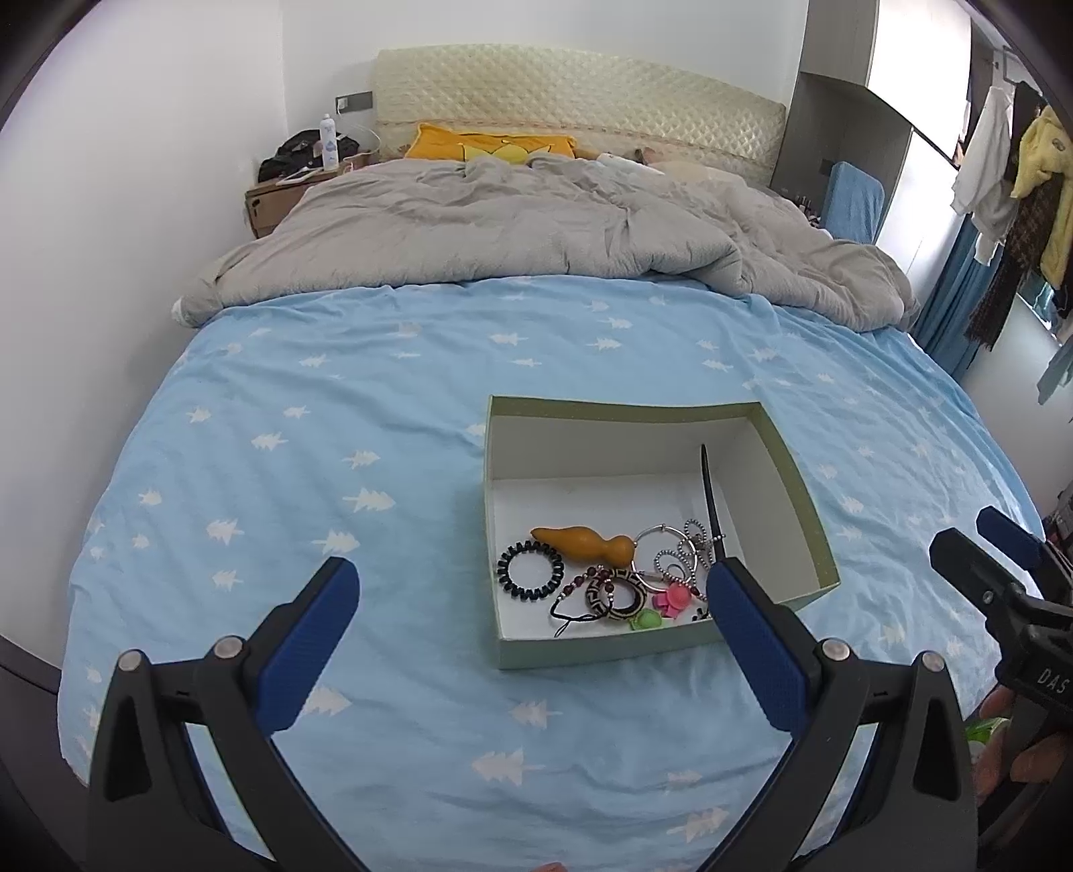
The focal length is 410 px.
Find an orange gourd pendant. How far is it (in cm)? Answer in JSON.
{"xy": [583, 540], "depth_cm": 32.7}
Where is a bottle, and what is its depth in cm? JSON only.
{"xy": [329, 140], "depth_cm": 100.7}
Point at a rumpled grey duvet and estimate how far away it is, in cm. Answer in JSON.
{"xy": [509, 227], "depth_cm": 66.5}
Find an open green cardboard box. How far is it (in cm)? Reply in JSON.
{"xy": [797, 496], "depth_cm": 27.6}
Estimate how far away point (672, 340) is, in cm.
55.4
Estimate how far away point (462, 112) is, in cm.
119.0
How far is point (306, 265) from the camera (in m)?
0.589
